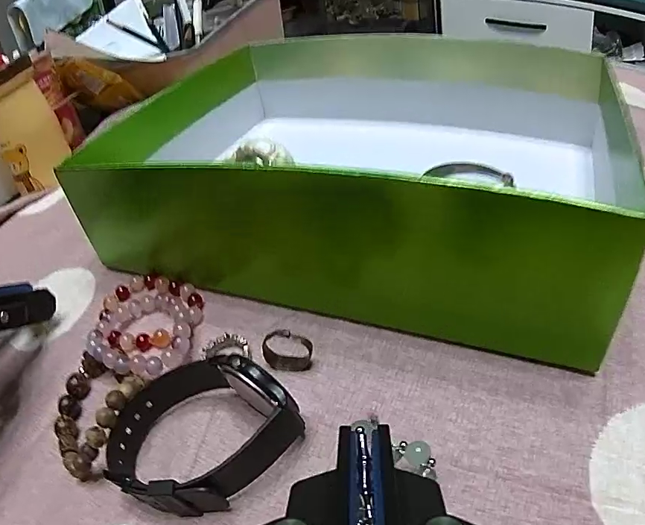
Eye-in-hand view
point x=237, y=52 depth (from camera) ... 33.8 cm.
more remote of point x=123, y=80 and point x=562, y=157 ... Point x=123, y=80.
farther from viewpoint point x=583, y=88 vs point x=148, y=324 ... Point x=583, y=88.
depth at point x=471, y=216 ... 13.3 cm.
